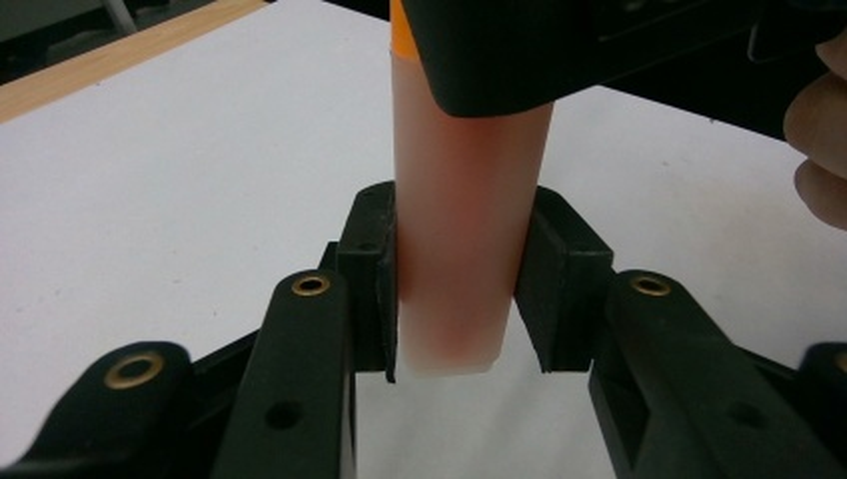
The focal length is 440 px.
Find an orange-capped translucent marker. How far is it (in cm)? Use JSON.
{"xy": [466, 158], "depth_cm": 7.6}
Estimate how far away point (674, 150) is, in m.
0.256
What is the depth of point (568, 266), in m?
0.078
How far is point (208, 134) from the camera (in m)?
0.271
